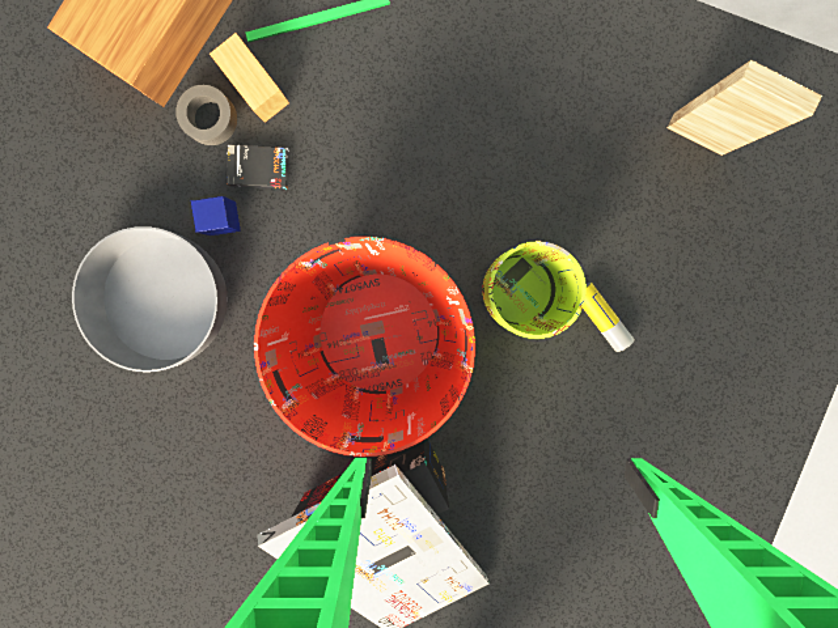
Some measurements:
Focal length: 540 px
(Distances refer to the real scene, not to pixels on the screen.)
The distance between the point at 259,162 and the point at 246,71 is 8.1 centimeters.
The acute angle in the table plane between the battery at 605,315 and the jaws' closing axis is 52 deg.
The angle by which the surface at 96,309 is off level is 79 deg.
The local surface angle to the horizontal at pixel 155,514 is 0 deg.
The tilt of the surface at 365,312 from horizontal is 0 deg.
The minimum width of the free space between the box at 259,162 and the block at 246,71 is 2.6 centimeters.
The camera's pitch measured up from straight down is 3 deg.
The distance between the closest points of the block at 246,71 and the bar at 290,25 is 0.7 centimeters.
